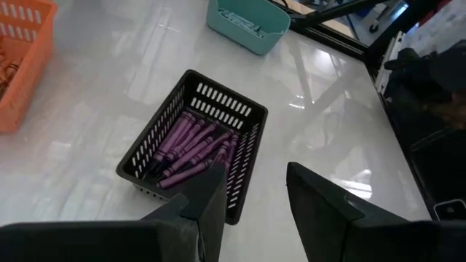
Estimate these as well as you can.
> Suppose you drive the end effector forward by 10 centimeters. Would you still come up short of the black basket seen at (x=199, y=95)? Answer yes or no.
Yes
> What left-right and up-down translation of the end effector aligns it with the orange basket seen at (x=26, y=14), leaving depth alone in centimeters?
left by 24.6, then up by 9.0
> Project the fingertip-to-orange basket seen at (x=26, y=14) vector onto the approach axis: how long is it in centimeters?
19.5
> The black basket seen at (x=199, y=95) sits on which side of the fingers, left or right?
left
